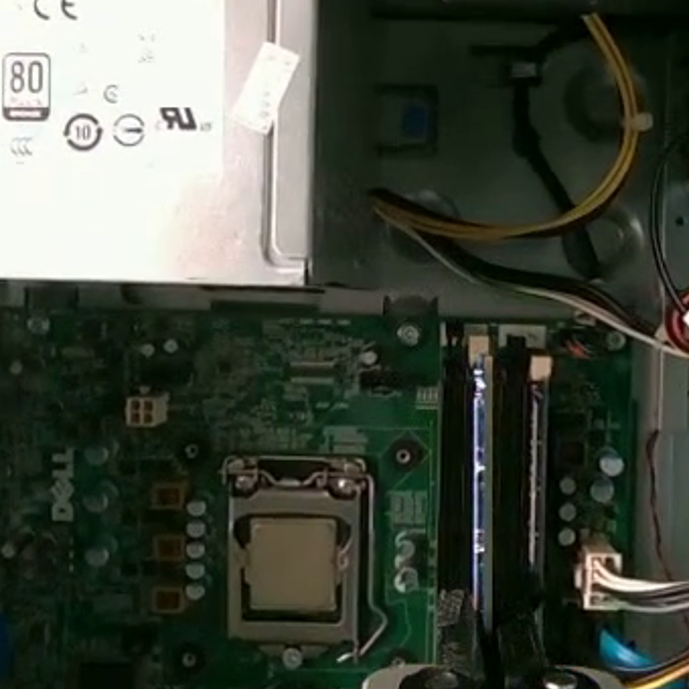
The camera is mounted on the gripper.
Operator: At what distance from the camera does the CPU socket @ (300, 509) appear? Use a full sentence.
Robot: The CPU socket @ (300, 509) is at a depth of 28 cm.
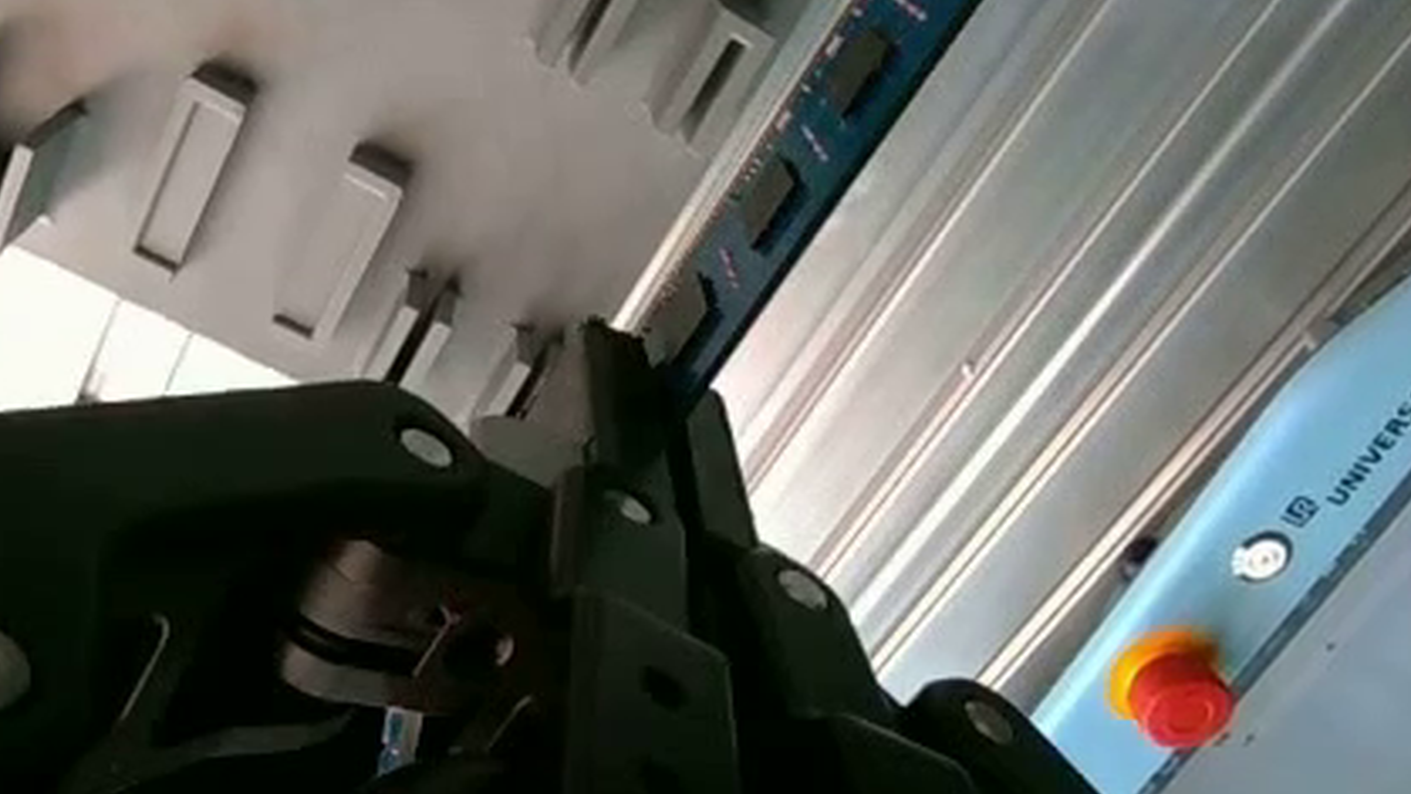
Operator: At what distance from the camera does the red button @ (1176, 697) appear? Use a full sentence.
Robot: The red button @ (1176, 697) is at a depth of 41 cm.
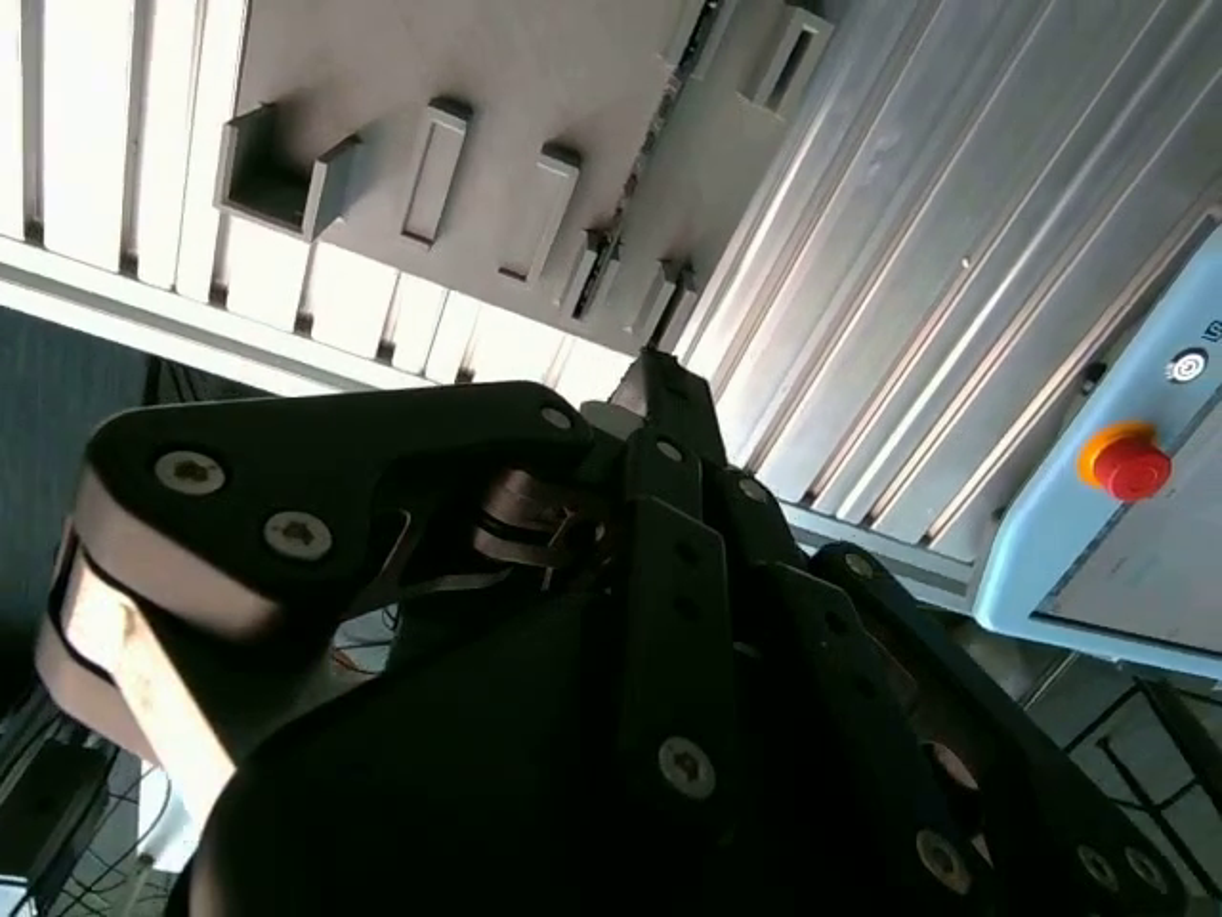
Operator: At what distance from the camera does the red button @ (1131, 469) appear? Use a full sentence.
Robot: The red button @ (1131, 469) is at a depth of 34 cm.
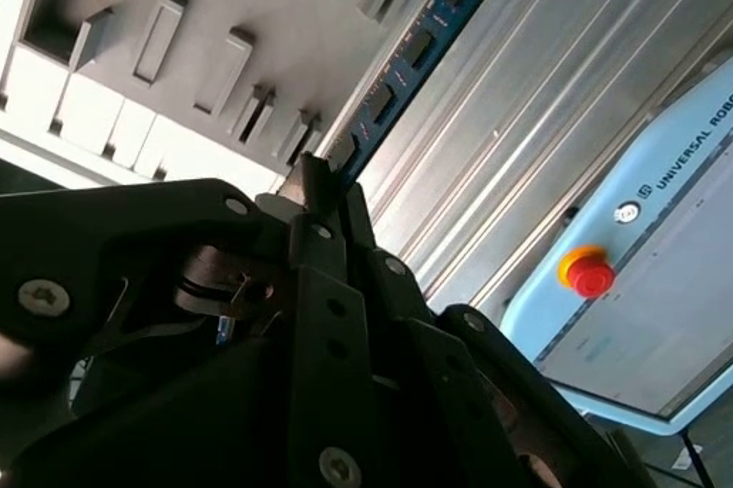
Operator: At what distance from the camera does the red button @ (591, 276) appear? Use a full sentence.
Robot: The red button @ (591, 276) is at a depth of 39 cm.
